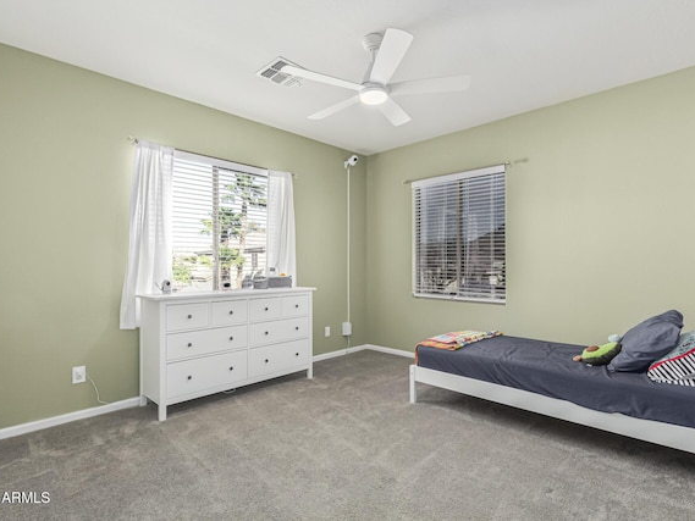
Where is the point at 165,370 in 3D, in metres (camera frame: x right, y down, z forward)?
(-1.41, 0.85, 2.97)

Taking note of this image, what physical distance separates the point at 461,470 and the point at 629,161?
2917 mm

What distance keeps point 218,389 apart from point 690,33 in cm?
436

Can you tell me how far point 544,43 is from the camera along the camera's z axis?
264 centimetres

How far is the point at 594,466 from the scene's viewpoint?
2178 millimetres

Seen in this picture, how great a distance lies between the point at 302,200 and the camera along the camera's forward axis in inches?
182

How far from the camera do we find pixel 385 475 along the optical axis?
2.13 m

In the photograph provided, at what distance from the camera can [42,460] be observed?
2.35 m

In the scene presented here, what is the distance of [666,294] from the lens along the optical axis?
3.05 metres

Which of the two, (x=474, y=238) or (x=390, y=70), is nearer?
(x=390, y=70)

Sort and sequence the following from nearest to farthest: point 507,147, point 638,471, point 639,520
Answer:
point 639,520 → point 638,471 → point 507,147

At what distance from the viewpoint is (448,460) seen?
2282 mm

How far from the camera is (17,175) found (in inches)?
109

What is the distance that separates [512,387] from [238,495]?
1904 mm

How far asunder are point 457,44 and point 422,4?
20.6 inches

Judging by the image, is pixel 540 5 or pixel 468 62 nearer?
pixel 540 5

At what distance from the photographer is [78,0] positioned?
89.4 inches

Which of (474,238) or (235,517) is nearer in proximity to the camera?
(235,517)

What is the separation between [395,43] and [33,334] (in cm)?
317

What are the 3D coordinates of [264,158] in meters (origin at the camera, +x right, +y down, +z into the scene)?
(-0.92, -1.14, 4.26)

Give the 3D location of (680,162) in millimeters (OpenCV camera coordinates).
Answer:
(2658, -779, 2985)

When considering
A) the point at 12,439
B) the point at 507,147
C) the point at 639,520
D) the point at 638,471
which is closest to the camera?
the point at 639,520

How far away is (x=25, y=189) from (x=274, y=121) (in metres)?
2.28
